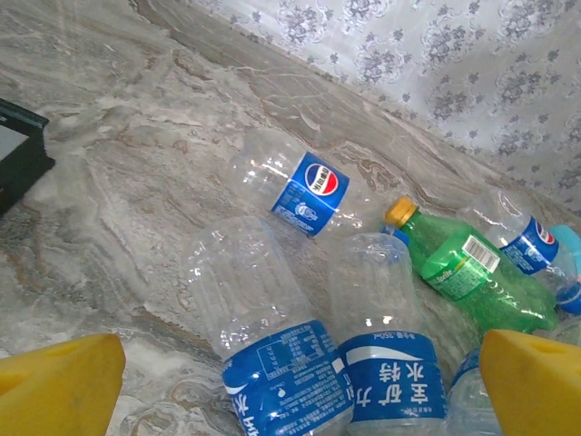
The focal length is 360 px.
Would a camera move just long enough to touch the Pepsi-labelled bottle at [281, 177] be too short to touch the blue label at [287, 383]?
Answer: No.
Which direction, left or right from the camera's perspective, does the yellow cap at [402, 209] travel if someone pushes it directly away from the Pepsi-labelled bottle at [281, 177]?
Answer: Right.
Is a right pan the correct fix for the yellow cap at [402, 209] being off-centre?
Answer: Yes.
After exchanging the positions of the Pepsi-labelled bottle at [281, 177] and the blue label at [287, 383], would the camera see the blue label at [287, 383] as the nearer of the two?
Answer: No.
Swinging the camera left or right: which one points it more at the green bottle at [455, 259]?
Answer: Right.
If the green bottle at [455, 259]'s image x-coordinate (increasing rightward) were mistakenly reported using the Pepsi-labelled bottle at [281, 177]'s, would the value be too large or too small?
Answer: Too small.
